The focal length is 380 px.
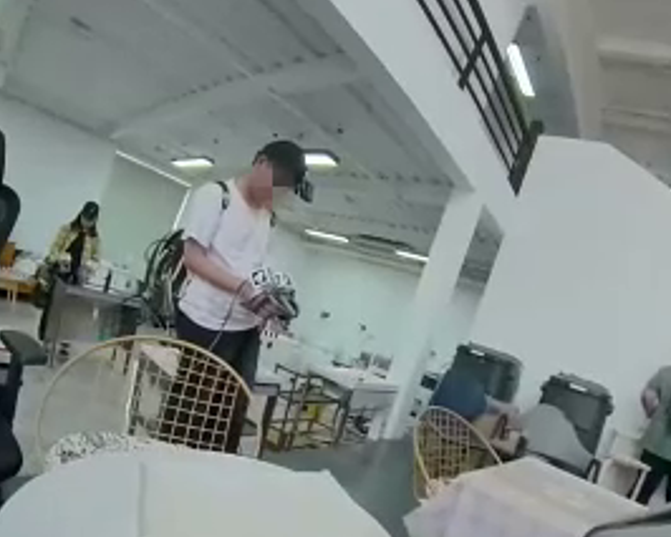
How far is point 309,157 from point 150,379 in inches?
105.88

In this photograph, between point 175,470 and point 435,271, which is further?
point 435,271

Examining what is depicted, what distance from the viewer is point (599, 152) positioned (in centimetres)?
362.0

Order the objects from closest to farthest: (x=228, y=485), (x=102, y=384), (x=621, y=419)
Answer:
(x=228, y=485) < (x=621, y=419) < (x=102, y=384)

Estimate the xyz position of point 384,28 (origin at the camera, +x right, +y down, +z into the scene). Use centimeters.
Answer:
(20.8, -138.7, 215.0)

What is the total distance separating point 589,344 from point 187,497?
3657 millimetres

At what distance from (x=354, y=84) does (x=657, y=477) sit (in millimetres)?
4054

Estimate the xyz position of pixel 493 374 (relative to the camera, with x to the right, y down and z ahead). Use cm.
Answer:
(127.4, 84.7, 285.9)

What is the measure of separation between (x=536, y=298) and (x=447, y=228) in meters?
1.172

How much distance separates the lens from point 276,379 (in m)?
2.220

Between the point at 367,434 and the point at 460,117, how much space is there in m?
2.815

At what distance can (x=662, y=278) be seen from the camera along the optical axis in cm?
278.6

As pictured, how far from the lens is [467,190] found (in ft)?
10.994

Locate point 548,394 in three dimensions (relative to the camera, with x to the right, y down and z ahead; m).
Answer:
(1.635, 0.943, 2.527)

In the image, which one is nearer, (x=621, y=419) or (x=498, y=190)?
(x=621, y=419)

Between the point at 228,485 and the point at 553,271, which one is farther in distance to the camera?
the point at 553,271

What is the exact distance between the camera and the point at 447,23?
277.2cm

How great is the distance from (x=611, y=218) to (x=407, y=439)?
3087 mm

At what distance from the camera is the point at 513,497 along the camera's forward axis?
72.5cm

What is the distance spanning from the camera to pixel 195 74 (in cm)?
371.9

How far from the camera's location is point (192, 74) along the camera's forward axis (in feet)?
12.308

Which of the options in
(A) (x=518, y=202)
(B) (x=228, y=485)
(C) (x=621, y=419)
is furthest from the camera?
(A) (x=518, y=202)

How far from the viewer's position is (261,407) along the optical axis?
247.7 cm
